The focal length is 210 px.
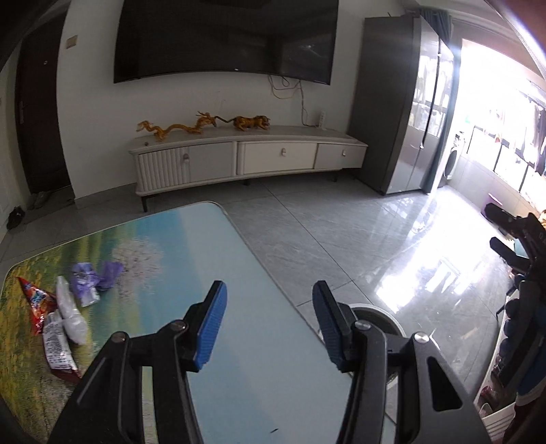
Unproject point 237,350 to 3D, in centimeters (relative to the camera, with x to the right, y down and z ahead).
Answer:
(-3.6, 13.3, 20.3)

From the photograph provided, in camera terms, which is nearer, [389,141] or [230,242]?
[230,242]

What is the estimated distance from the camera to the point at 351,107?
1669mm

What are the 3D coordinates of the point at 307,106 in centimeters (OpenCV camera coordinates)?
(30.5, -102.4, 149.2)

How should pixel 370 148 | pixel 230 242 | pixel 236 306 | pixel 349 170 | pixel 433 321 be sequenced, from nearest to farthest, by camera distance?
pixel 236 306 < pixel 230 242 < pixel 433 321 < pixel 370 148 < pixel 349 170

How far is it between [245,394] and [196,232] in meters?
0.265

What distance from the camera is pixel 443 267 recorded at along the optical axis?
1.015 metres

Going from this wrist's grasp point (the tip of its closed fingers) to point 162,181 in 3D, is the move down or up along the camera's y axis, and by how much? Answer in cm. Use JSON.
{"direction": "up", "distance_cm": 31.9}

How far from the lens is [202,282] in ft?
0.884

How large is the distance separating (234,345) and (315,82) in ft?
5.697

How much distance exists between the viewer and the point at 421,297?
32.61 inches

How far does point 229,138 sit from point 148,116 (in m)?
0.575

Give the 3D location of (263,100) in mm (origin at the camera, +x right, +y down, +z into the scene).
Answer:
(-49, -946, 1324)

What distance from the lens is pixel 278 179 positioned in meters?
1.637

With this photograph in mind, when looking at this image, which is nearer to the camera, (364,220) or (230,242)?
(230,242)

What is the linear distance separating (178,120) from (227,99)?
354mm

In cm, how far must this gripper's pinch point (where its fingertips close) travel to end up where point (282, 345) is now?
12.8

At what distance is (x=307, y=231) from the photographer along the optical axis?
3.768ft

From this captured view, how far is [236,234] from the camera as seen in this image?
0.354 m

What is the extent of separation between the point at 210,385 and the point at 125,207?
136.6cm

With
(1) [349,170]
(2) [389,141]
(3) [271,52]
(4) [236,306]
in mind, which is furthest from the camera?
(1) [349,170]

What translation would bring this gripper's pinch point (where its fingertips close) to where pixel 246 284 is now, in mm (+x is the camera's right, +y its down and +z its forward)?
(-32, 39, 146)

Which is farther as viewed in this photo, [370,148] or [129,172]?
[370,148]

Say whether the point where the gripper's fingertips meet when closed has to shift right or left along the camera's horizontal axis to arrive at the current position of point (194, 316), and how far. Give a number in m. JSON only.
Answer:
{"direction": "left", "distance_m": 0.033}

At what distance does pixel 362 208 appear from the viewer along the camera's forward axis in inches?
56.41

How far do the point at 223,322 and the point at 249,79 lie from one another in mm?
1490

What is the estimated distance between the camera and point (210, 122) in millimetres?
1159
